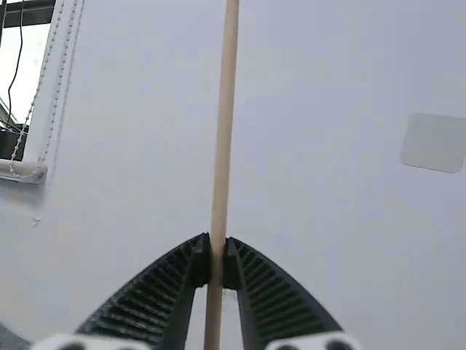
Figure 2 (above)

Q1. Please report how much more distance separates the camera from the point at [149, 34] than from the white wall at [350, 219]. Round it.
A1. 0.11 m

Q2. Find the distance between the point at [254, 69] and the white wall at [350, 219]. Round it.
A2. 0.21 m

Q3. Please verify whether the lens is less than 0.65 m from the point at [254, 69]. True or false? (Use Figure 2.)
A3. true

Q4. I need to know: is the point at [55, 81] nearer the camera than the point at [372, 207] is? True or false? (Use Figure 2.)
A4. false

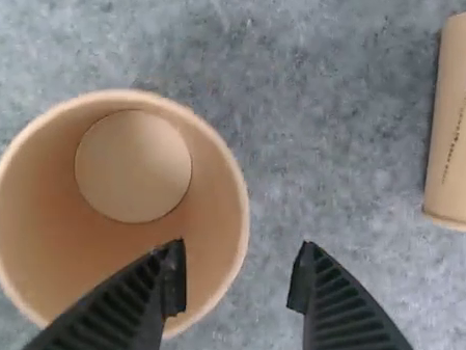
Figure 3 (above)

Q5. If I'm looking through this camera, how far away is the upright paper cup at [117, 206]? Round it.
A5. 0.22 m

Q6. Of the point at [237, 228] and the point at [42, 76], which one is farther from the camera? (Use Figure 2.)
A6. the point at [42, 76]

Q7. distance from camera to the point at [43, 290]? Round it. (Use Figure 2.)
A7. 0.48 m

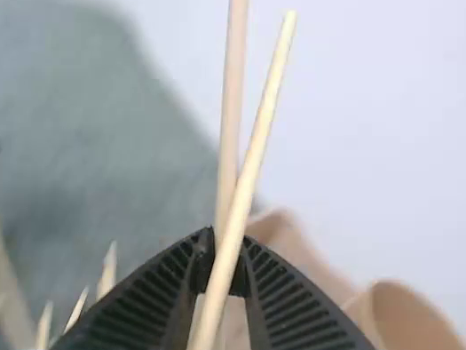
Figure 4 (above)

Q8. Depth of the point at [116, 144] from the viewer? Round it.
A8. 0.48 m

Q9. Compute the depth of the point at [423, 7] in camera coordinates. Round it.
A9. 0.40 m

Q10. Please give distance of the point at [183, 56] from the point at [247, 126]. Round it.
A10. 0.15 m

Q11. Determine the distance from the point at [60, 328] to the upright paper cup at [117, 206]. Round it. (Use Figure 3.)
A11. 0.13 m

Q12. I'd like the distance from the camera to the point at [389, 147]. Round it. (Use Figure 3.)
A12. 0.24 m

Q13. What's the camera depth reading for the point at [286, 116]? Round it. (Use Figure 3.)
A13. 0.23 m

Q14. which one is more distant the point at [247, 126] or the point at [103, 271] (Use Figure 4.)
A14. the point at [247, 126]

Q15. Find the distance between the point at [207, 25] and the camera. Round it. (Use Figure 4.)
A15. 0.55 m

